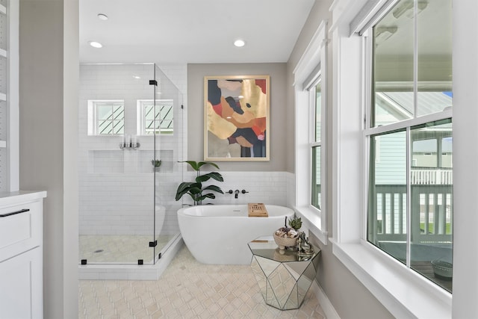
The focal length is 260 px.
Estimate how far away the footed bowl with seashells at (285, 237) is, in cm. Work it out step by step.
Opposite edges: (284, 217), (297, 242)
Actual size ≈ 21.5 cm
Size in pixels = √((297 - 284)² + (242 - 217)²) = 28 px
Depth = focal length × actual size / size in pixels = 260 × 21.5 / 28 = 199.6 cm
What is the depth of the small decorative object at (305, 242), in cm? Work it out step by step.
Opposite edges: (302, 231), (306, 255)
Actual size ≈ 18.5 cm
Size in pixels = √((306 - 302)² + (255 - 231)²) = 24 px
Depth = focal length × actual size / size in pixels = 260 × 18.5 / 24 = 200.4 cm
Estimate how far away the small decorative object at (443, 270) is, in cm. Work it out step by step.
Opposite edges: (432, 267), (452, 267)
Actual size ≈ 8.0 cm
Size in pixels = 452 - 432 = 20 px
Depth = focal length × actual size / size in pixels = 260 × 8.0 / 20 = 104.0 cm
